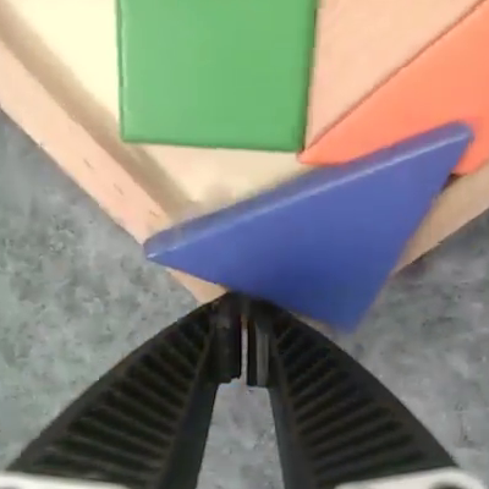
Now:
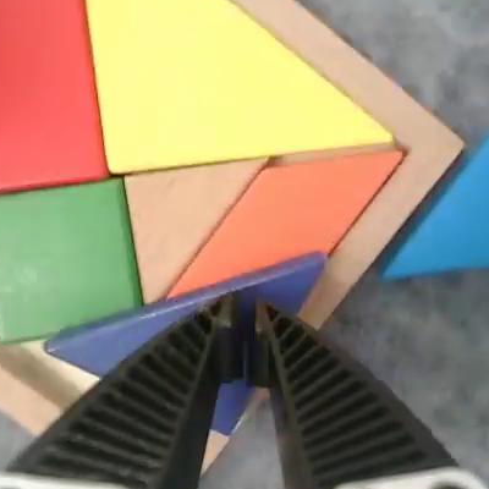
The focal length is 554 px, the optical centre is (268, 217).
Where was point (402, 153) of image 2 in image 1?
out of view
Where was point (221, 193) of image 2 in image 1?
[442, 6]
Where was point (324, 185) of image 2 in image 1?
out of view
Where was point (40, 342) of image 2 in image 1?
[164, 148]
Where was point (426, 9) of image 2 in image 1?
out of view
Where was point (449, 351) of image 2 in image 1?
out of view
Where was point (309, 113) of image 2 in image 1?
out of view
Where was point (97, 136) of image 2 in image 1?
out of view
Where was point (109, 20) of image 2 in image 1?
out of view
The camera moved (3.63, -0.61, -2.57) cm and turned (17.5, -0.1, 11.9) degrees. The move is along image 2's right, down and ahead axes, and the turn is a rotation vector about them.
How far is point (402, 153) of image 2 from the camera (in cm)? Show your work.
In image 1: out of view, so can't triangulate
Depth by eye ≈ 13.3 cm
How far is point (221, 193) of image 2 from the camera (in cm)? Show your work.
In image 1: (442, 6)
Lens distortion: small
Corrected for the turn = (442, 6) rotated by (-17.5, 0.1, -11.9) degrees = (403, 155)
Parallax in x = 403 − 221 = 182 px
Pixels from centre = 403 − 268 = 135 px
Depth = (focal length × move right − pixels from centre × move ahead) / parallax = (554 × 3.63 − 135 × (-2.57)) / 182 = (2011.02 − (-346.95)) / 182 = 2357.97 / 182 = 13.0 cm
